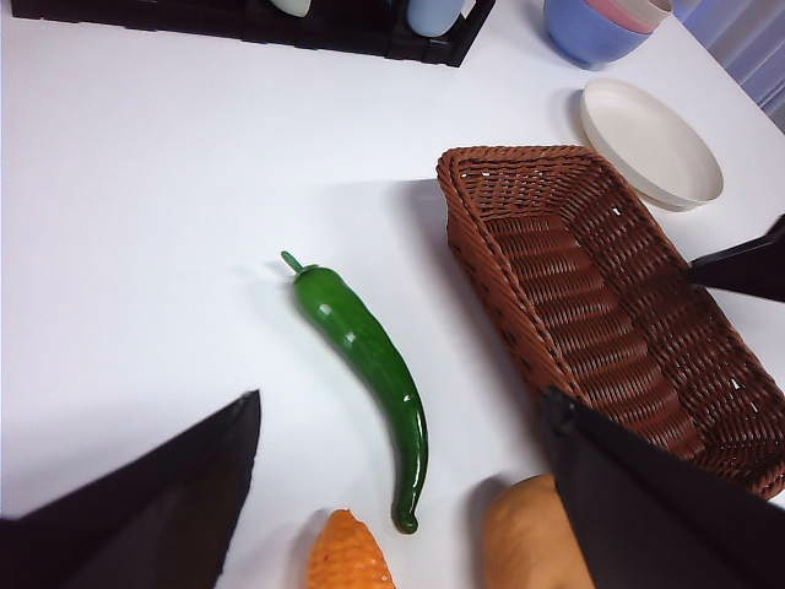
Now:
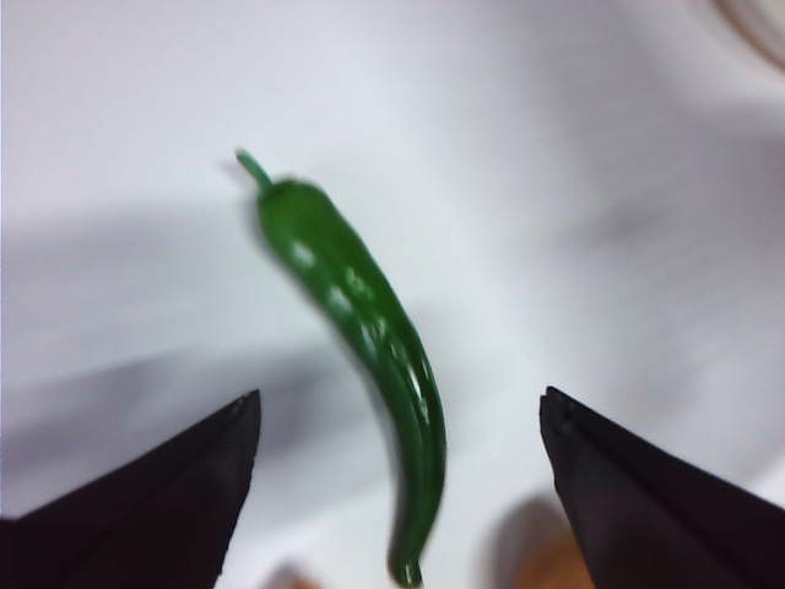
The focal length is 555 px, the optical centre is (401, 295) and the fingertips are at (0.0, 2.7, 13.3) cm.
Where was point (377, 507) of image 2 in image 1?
[380, 477]
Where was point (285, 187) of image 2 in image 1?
[312, 269]
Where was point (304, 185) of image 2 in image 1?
[325, 268]
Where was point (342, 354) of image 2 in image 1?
[353, 379]
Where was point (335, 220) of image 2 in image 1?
[345, 289]
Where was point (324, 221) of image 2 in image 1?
[338, 289]
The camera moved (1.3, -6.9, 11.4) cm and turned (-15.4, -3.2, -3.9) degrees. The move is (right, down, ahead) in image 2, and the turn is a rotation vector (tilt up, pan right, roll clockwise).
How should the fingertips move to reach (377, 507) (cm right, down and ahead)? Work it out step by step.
Same point in image 1: (380, 477)
Lens distortion: small
With the camera's turn undone = (380, 477) rotated by (15.4, 3.2, 3.9) degrees = (405, 321)
Parallax in y = 321 − 507 = -186 px
Pixels from centre = 321 − 295 = 26 px
Depth = (focal length × move down − pixels from centre × move ahead) / parallax = (555 × (-6.9) − 26 × 11.4) / (-186) = (-3829.5 − 296.4) / (-186) = -4125.9 / (-186) = 22.2 cm
Right of the camera = (x − centre x) × depth / focal length = (377 − 401) × 22.2 / 555 = -1.0 cm
Down from the camera = (y − centre y) × depth / focal length = (507 − 295) × 22.2 / 555 = 8.5 cm
Offset = (right, down, depth) − fingertips = (-1.0, 8.5, 22.2) − (0.0, 2.7, 13.3) = (-1.0, 5.8, 8.9) cm
Between the fingers? no
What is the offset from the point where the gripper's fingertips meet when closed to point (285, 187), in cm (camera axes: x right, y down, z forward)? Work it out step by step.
Same point in image 1: (312, 269)
Lens distortion: small
With the camera's turn undone = (312, 269) rotated by (15.4, 3.2, 3.9) degrees = (347, 109)
Parallax in y = 109 − 187 = -78 px
Pixels from centre = 109 − 295 = -186 px
Depth = (focal length × move down − pixels from centre × move ahead) / parallax = (555 × (-6.9) − (-186) × 11.4) / (-78) = (-3829.5 − (-2120.4)) / (-78) = -1709.1 / (-78) = 21.9 cm
Right of the camera = (x − centre x) × depth / focal length = (285 − 401) × 21.9 / 555 = -4.6 cm
Down from the camera = (y − centre y) × depth / focal length = (187 − 295) × 21.9 / 555 = -4.3 cm
Offset = (right, down, depth) − fingertips = (-4.6, -4.3, 21.9) − (0.0, 2.7, 13.3) = (-4.6, -7.0, 8.6) cm
Between the fingers? no
